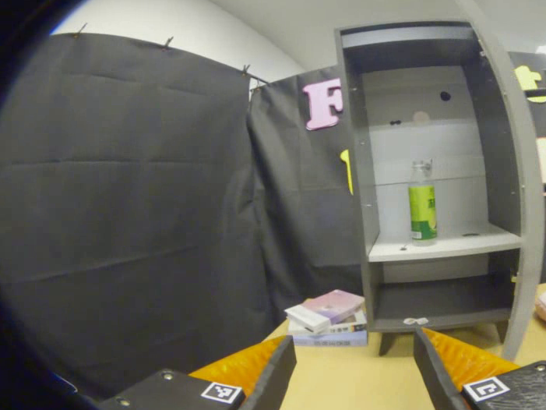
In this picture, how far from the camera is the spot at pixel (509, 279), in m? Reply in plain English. In camera coordinates, the spot at pixel (509, 279) has a depth of 0.374 metres.
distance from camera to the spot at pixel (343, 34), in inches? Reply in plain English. The spot at pixel (343, 34) has a depth from the camera of 20.5 inches.
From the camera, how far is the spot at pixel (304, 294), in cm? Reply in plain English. From where the picture was taken, the spot at pixel (304, 294) is about 122.9 centimetres away.
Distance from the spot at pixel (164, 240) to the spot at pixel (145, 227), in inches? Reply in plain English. The Euclidean distance from the spot at pixel (145, 227) to the spot at pixel (164, 240) measures 4.2 inches.
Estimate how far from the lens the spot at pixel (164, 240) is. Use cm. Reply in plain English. Relative to the camera, the spot at pixel (164, 240) sits at a depth of 97.2 centimetres.
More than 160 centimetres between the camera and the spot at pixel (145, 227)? Nope
